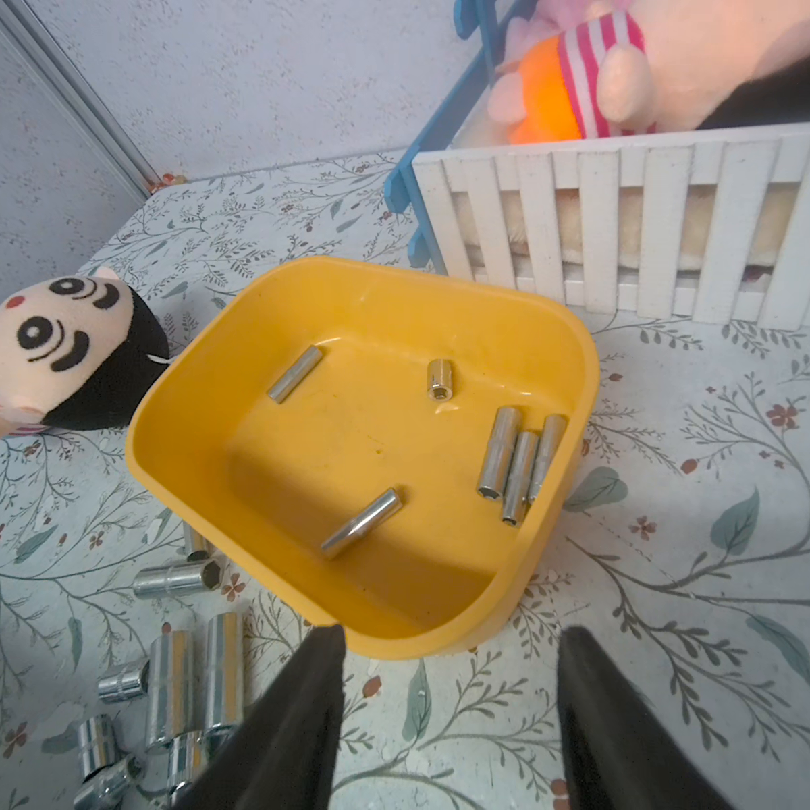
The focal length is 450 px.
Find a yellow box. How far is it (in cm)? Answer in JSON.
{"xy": [261, 470], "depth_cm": 29.9}
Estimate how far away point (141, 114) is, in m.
0.64
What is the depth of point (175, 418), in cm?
28.1
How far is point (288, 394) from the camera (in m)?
0.33
